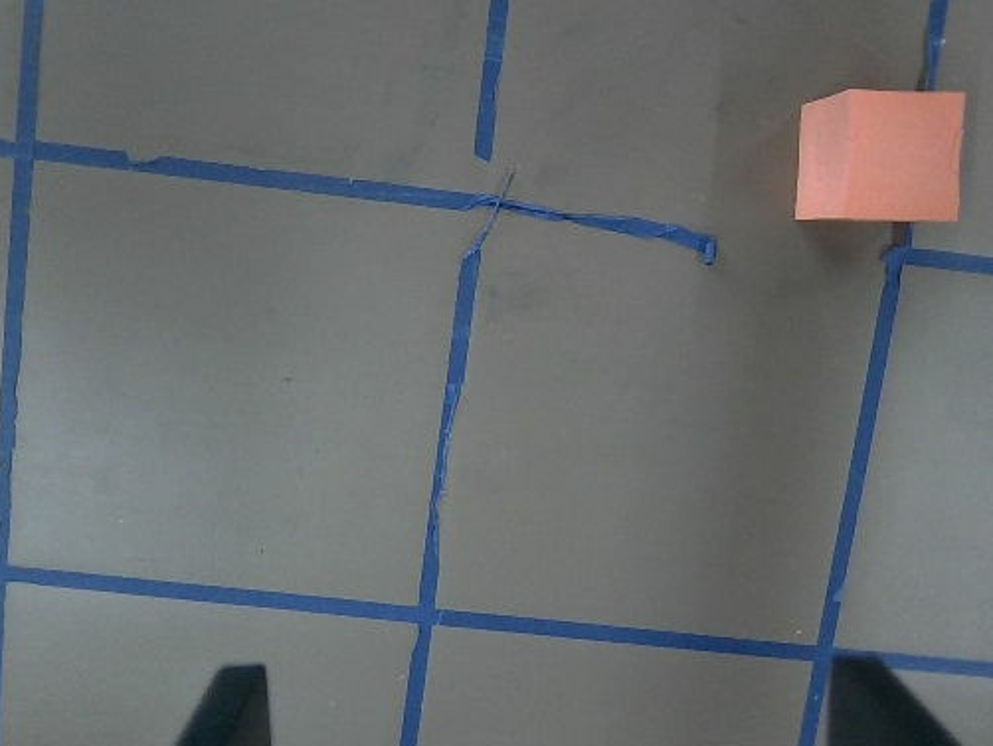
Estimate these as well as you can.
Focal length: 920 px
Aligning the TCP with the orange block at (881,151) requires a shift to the right.
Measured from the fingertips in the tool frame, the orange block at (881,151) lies 18.2 cm right, 12.5 cm up and 30.1 cm forward.
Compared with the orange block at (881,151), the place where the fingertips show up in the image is lower.
